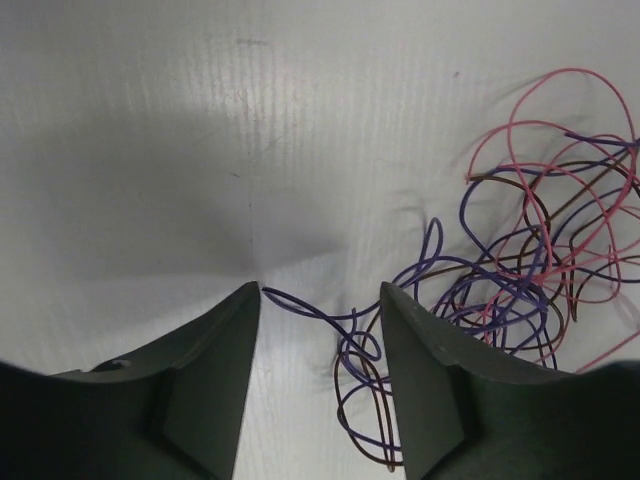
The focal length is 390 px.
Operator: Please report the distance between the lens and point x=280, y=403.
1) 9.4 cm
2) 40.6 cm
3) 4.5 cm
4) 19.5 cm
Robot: 4) 19.5 cm
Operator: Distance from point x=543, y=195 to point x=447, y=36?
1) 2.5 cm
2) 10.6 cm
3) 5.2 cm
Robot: 2) 10.6 cm
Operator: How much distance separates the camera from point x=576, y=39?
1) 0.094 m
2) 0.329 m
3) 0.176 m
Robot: 3) 0.176 m
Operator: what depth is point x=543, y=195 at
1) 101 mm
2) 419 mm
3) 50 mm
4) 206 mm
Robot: 4) 206 mm
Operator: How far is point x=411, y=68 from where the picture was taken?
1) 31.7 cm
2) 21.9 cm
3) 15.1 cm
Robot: 3) 15.1 cm
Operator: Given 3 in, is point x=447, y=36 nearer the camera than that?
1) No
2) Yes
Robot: 1) No
